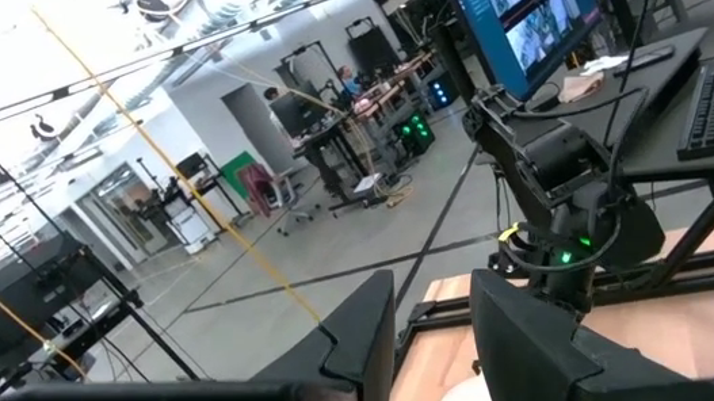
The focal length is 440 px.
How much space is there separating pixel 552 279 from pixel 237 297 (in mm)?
4632

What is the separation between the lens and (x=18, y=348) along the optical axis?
2.505 m

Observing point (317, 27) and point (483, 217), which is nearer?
point (483, 217)

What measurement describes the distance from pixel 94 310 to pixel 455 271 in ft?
7.252

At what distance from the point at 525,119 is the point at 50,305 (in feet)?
9.405

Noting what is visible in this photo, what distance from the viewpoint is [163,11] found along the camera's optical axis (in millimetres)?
4875

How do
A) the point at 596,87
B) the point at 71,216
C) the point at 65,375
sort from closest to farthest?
the point at 596,87, the point at 65,375, the point at 71,216

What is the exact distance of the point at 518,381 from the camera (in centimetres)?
7.3

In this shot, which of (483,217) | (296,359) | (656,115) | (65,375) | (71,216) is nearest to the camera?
(296,359)

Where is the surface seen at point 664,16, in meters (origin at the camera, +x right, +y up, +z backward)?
(2.599, 1.553, -3.514)

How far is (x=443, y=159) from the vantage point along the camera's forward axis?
4.840 metres

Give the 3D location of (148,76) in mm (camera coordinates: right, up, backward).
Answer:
(-2516, 1499, -5495)

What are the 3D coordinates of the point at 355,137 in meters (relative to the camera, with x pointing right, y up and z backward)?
(-0.006, 0.732, -5.150)

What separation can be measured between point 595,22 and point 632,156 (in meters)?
0.642

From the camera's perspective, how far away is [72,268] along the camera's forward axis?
259.0 cm

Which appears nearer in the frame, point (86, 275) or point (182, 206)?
point (86, 275)

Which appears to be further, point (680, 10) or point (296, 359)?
point (680, 10)

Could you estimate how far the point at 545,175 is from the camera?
44.6cm

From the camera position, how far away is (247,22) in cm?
554.7

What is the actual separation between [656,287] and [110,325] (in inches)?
114.31

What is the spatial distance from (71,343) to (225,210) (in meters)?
3.407

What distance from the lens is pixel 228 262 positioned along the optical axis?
19.637 feet

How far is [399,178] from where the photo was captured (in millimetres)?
5126
